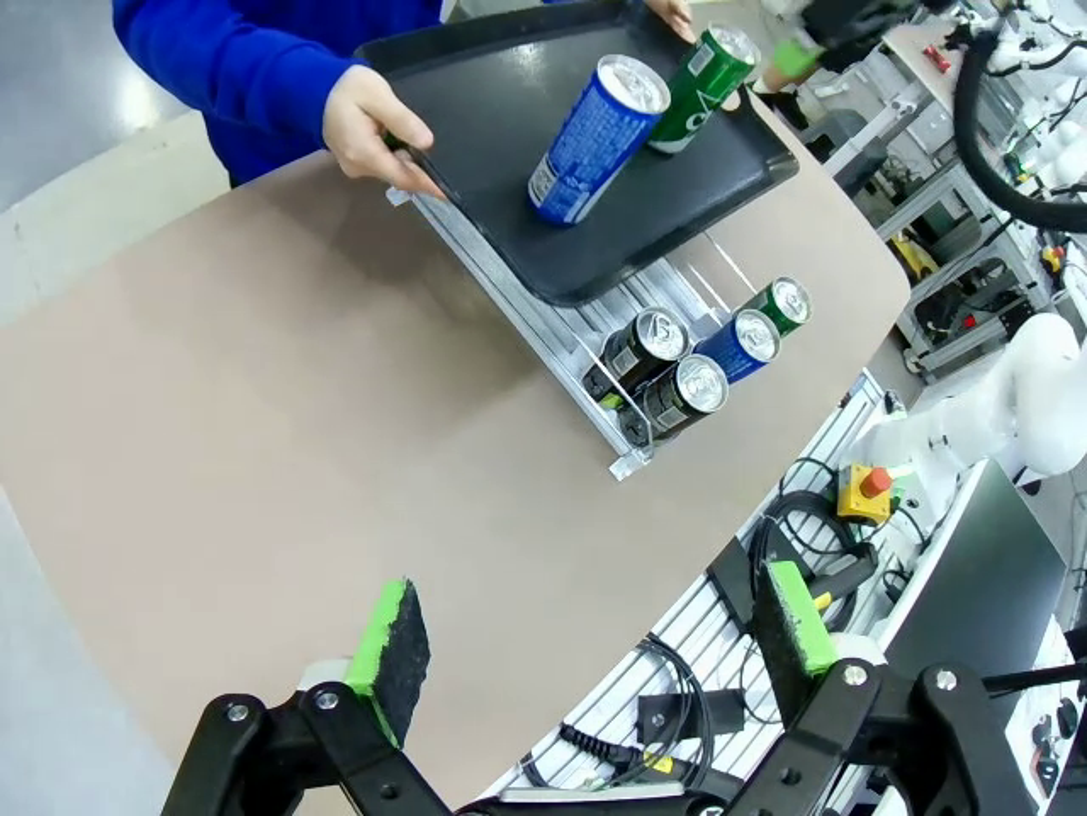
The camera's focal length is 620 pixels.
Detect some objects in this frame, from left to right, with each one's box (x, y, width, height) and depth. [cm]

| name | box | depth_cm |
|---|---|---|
| metal can rack | [389, 190, 341, 291] | 61.1 |
| blue soda can | [528, 54, 143, 170] | 37.1 |
| green soda can | [649, 24, 110, 131] | 44.9 |
| blue soda can | [695, 309, 86, 73] | 51.9 |
| green soda can | [742, 277, 70, 60] | 55.3 |

